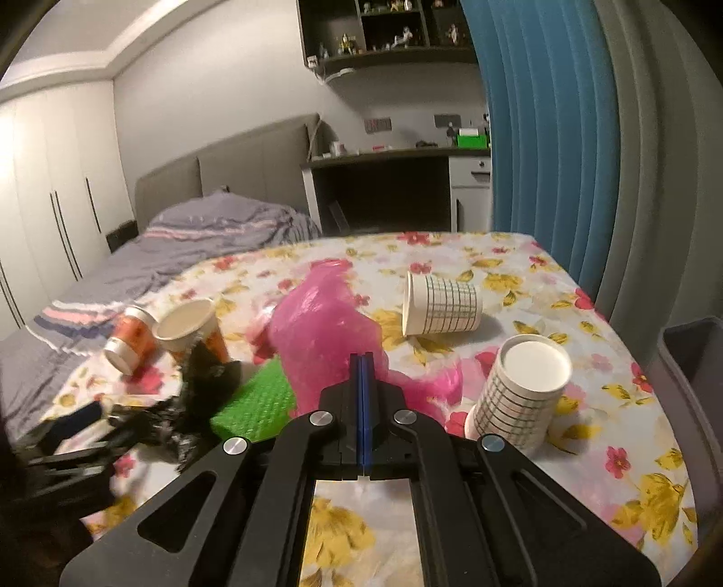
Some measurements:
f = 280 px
Comparing the surface at (494, 348) with the surface at (397, 160), the nearer to the camera is the surface at (494, 348).
The image puts the surface at (367, 285) at a depth of 40.3 centimetres.
Straight-line distance, the surface at (397, 160) to the surface at (251, 170): 90.3 centimetres.
Looking through the camera, the surface at (459, 314) is about 25.8 centimetres away.
The surface at (393, 76) lies at a distance from the surface at (367, 285) of about 168.8 centimetres.
From the viewpoint of this photo, the surface at (251, 170) is 154.3 centimetres away.
Between the surface at (393, 76) and the surface at (328, 281), the one that comes first in depth is the surface at (328, 281).
Between the surface at (328, 281) and the surface at (459, 314), the distance is 16.6 centimetres.
